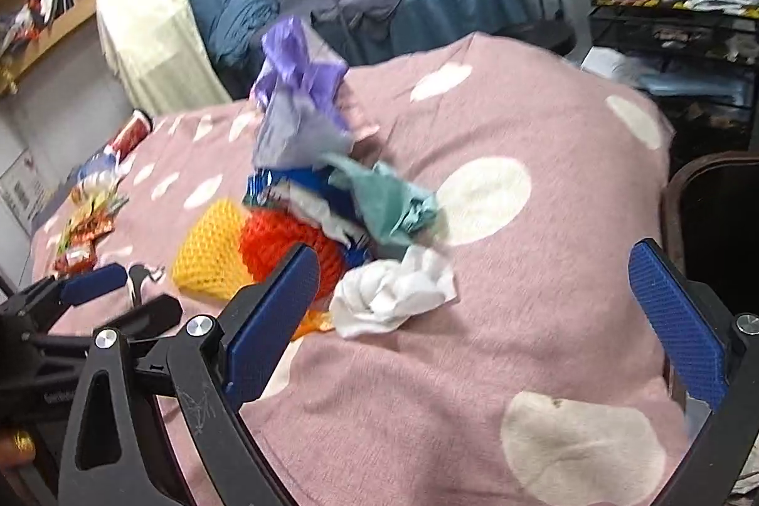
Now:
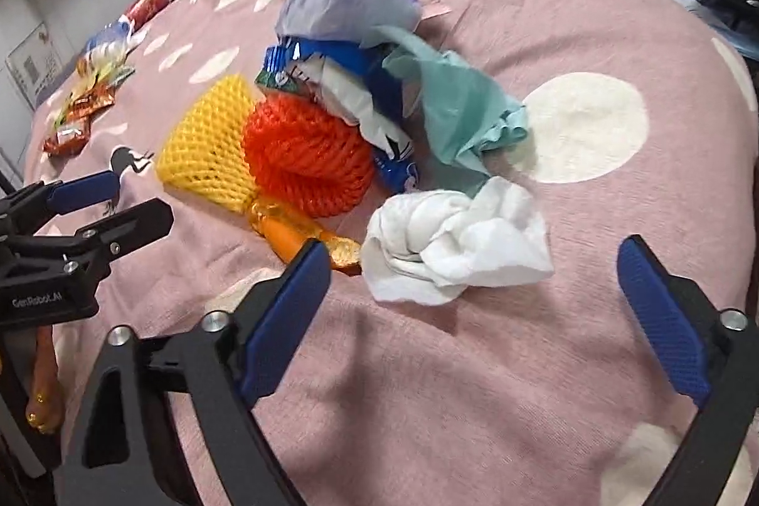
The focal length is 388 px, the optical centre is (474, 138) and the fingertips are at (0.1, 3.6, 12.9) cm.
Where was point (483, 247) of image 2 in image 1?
[405, 290]
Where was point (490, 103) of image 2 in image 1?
[404, 196]
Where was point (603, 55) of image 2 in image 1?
[497, 141]
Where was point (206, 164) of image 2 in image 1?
[212, 270]
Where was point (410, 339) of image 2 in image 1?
[366, 356]
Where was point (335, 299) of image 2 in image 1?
[316, 342]
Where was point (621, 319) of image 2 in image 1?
[509, 325]
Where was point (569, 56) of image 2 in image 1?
[471, 147]
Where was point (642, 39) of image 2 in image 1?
[530, 120]
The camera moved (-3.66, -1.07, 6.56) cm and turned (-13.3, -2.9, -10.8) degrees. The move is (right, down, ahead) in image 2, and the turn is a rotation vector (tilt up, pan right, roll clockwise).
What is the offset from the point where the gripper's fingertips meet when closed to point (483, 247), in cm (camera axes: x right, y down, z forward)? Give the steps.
Same point in image 1: (405, 290)
Lens distortion: too large to triangulate
Depth by eye ≈ 12.2 cm
Right of the camera = (x - centre x) · depth / focal length = (483 - 474) · 12.2 / 388 = 0.3 cm
Down from the camera = (y - centre y) · depth / focal length = (247 - 138) · 12.2 / 388 = 3.4 cm
Offset = (right, down, depth) - fingertips = (0.3, 3.4, 12.2) - (0.1, 3.6, 12.9) = (0.2, -0.2, -0.7) cm
Would closing now pinch that exact spot? yes
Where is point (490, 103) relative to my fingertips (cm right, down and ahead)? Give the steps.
Same point in image 1: (404, 196)
Lens distortion: small
Without the rotation = (404, 196) rotated by (13.3, 2.9, 10.8) degrees = (423, 94)
Disparity in x = 423 - 490 = -67 px
Pixels from centre = 423 - 474 = -51 px
Depth = (focal length · move right - pixels from centre · move ahead) / disparity = (388 · (-3.66) - (-51) · 6.56) / (-67) = (-1420.08 - (-334.56)) / (-67) = -1085.52 / (-67) = 16.2 cm
Right of the camera = (x - centre x) · depth / focal length = (490 - 474) · 16.2 / 388 = 0.7 cm
Down from the camera = (y - centre y) · depth / focal length = (103 - 138) · 16.2 / 388 = -1.5 cm
Offset = (right, down, depth) - fingertips = (0.7, -1.5, 16.2) - (0.1, 3.6, 12.9) = (0.6, -5.1, 3.3) cm
Would closing now pinch that exact spot? no
